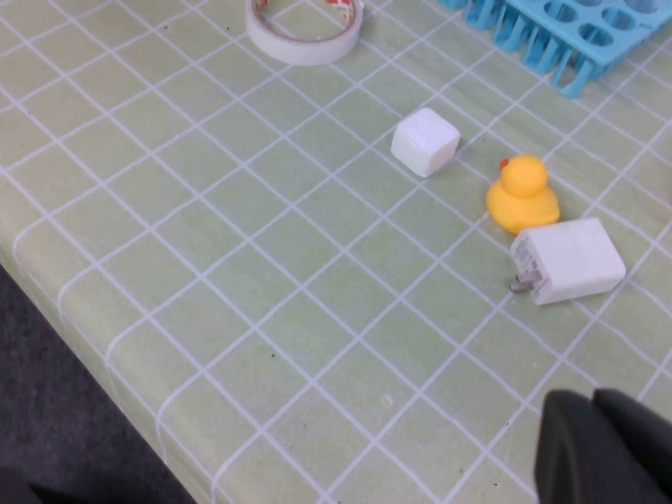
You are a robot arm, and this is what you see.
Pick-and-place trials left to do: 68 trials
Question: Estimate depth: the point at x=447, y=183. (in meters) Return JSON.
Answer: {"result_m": 0.467}

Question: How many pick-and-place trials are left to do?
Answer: There are 68 trials left to do.

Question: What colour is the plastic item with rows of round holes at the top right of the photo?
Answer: It is light blue.

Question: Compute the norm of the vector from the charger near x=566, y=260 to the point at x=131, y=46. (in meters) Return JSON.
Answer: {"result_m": 0.364}

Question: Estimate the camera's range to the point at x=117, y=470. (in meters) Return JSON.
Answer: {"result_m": 1.075}

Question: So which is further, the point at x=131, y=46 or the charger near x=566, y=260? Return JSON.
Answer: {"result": "point at x=131, y=46"}

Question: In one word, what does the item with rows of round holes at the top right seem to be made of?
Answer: Plastic

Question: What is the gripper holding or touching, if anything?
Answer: The gripper does not appear to be holding or touching any of the objects.

